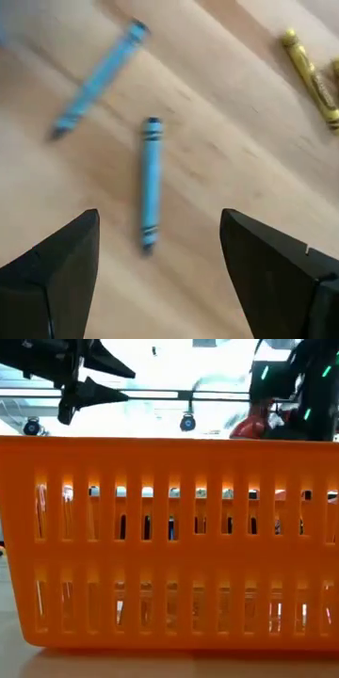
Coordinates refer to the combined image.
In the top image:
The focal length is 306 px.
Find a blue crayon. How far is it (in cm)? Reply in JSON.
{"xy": [151, 181], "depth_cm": 20.2}
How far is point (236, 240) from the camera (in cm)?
9.1
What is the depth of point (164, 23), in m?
0.197
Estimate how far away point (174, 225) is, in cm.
20.8
